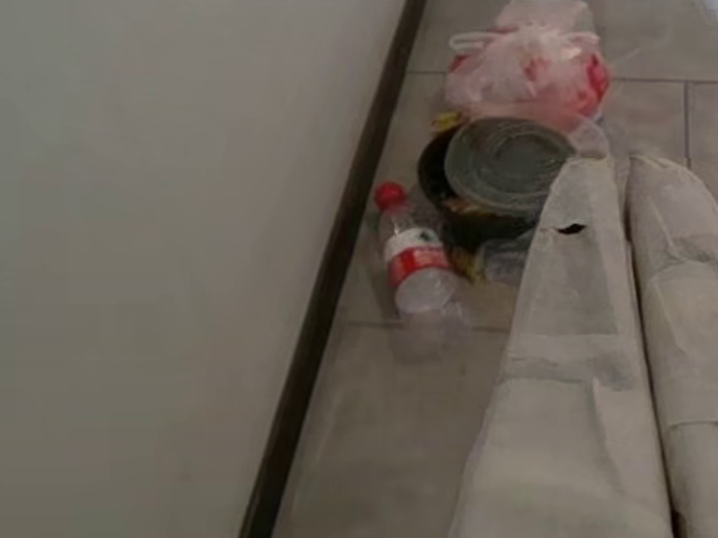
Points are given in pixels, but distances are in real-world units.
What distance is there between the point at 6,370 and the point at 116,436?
121 mm

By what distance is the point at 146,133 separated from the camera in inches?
24.50

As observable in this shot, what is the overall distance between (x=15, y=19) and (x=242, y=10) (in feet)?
0.917

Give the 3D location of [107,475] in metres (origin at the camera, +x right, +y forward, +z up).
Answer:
(-0.143, 0.602, -0.121)

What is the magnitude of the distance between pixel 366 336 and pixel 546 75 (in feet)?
1.186

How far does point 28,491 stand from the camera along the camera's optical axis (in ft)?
1.746

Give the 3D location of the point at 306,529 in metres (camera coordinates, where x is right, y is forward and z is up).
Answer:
(-0.040, 0.841, -0.222)

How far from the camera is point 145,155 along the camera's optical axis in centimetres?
62.4

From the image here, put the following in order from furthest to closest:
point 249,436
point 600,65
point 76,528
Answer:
1. point 600,65
2. point 249,436
3. point 76,528

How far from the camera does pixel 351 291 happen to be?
3.310 ft

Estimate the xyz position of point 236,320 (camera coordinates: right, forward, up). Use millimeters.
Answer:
(-92, 783, -40)

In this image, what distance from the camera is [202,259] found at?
716 millimetres

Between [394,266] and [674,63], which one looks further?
[674,63]

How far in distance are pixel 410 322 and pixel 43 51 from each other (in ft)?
1.633

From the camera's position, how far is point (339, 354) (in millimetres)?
958

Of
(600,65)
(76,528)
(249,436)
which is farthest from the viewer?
(600,65)

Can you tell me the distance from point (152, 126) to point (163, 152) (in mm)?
22

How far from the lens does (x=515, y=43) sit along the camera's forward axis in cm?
107.2

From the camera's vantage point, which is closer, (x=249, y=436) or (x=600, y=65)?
(x=249, y=436)

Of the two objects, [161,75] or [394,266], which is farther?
[394,266]

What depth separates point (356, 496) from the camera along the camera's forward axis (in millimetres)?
853

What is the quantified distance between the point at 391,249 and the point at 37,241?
1.608 feet

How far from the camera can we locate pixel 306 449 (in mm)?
895
